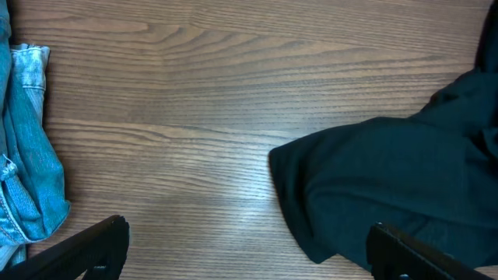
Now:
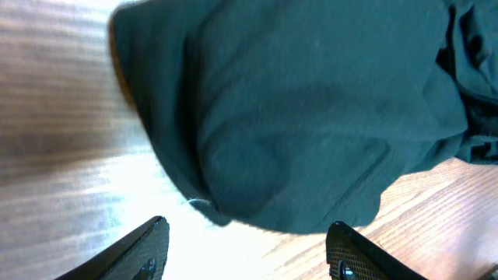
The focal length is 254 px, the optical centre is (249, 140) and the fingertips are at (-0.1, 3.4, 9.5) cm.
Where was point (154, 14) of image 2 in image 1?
[287, 152]
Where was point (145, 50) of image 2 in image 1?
[283, 165]
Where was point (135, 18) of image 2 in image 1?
[279, 153]
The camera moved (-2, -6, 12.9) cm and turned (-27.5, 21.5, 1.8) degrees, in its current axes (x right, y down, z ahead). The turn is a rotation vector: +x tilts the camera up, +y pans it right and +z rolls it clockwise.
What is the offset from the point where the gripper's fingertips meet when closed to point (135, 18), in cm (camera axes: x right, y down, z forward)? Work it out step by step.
Same point in image 1: (279, 153)
Lens distortion: small
With the camera's turn undone = (279, 153) rotated by (27.5, -21.5, -1.8) degrees = (176, 21)
Parallax in x = 176 - 135 = 41 px
Pixels from centre = 176 - 249 = -73 px
Depth = (focal length * move right - pixels from centre * move ahead) / parallax = (254 * (-2) - (-73) * 12.9) / 41 = (-508 - (-941.7)) / 41 = 433.7 / 41 = 10.6 cm
Right of the camera = (x - centre x) * depth / focal length = (135 - 249) * 10.6 / 254 = -4.8 cm
Down from the camera = (y - centre y) * depth / focal length = (18 - 140) * 10.6 / 254 = -5.1 cm
From the fingertips = (right, down, depth) - fingertips = (-4.8, -5.1, 10.6) - (-0.1, 3.4, 9.5) = (-4.7, -8.5, 1.1) cm
Between the fingers? no
